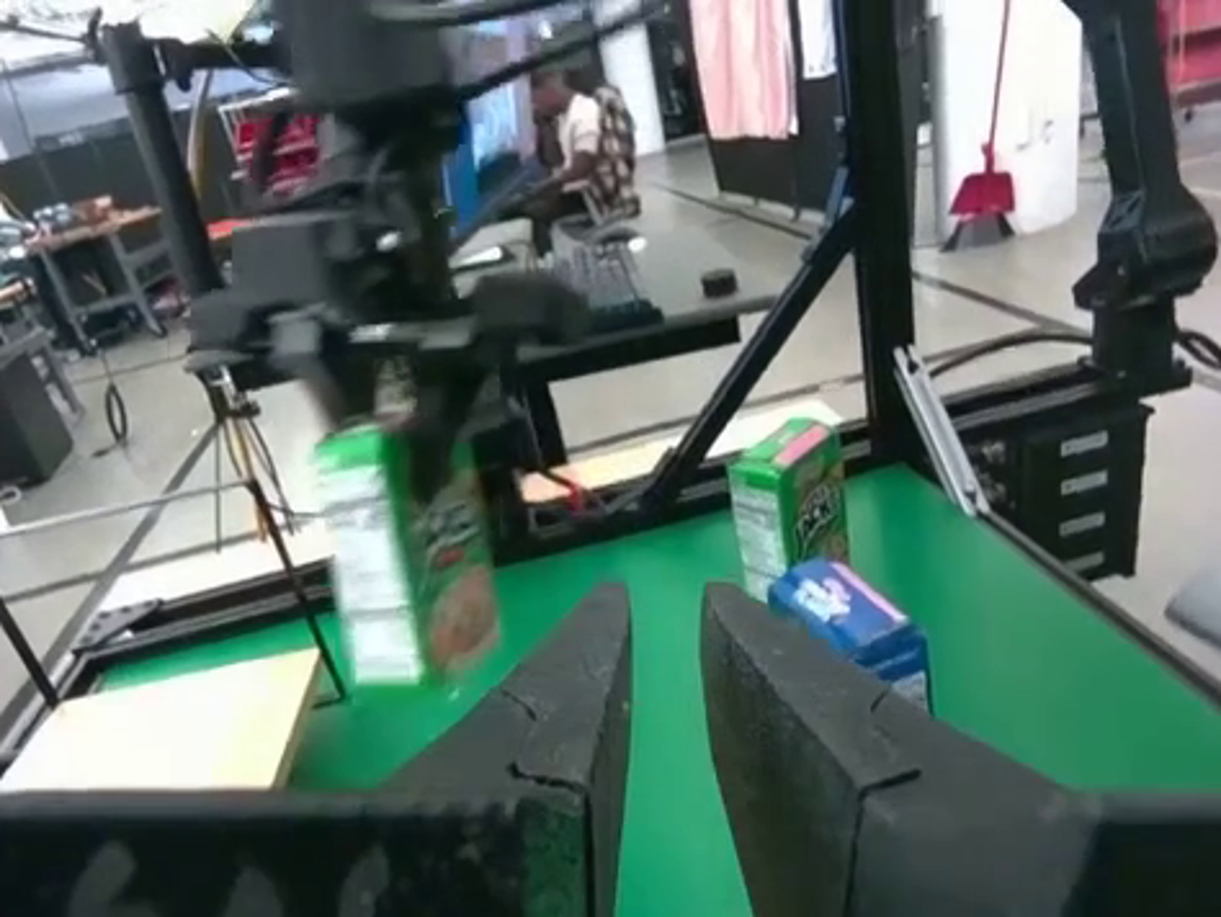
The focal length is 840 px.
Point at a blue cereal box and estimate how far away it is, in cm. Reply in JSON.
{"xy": [820, 593], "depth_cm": 38.6}
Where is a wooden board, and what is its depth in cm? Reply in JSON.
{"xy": [202, 730], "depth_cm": 53.0}
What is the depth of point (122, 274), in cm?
467.6
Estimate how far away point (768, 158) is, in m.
4.706
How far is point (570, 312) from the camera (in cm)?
35.5
